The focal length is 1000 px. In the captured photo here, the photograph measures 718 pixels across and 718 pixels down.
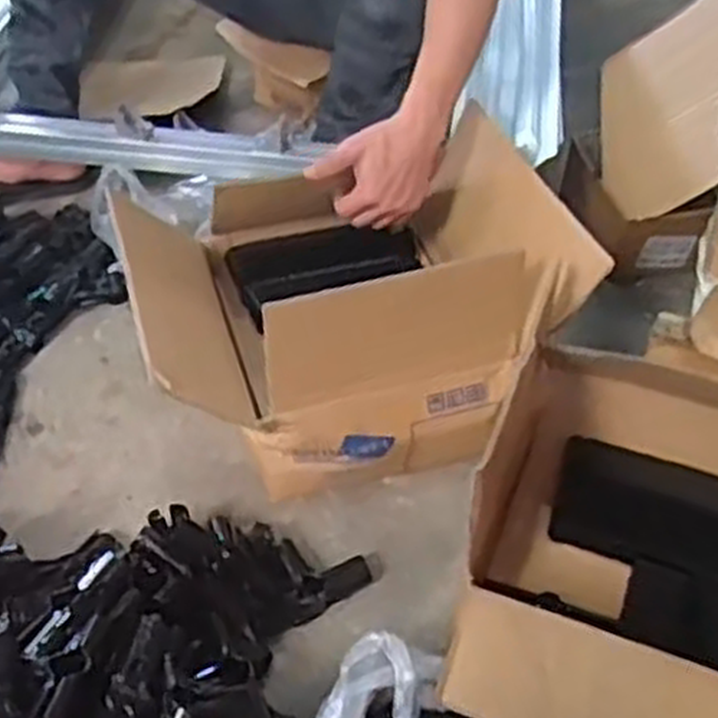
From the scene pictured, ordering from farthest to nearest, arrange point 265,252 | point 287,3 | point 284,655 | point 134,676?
point 287,3
point 265,252
point 284,655
point 134,676

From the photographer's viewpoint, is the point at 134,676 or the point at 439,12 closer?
the point at 134,676

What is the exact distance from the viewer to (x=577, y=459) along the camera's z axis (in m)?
1.086

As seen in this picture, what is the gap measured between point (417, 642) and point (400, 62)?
65.9 centimetres

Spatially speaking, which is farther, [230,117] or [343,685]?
[230,117]

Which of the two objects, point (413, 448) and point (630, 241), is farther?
point (630, 241)

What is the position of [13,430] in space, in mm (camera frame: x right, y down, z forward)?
(-400, 83, 1131)

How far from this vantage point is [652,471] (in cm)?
108.8

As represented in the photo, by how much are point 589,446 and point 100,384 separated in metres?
0.570

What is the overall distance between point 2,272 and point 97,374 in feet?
0.622

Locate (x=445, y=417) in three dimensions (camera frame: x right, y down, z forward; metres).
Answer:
(0.088, 0.062, 1.048)

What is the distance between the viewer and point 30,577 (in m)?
0.929

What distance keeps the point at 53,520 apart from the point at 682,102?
87.6 cm

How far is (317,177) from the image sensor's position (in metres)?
1.050

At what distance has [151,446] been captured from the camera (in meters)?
1.116

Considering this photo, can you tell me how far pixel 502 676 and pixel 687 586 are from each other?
298 millimetres

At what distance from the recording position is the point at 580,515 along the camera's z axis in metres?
1.047

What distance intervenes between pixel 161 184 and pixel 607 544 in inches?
28.69

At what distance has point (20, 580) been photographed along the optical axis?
36.33 inches

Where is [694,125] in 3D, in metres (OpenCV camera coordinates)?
(0.386, -0.267, 1.227)

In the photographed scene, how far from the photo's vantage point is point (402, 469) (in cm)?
111.9

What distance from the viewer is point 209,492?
106.8 centimetres

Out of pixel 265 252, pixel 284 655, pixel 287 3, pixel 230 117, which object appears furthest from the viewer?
pixel 230 117
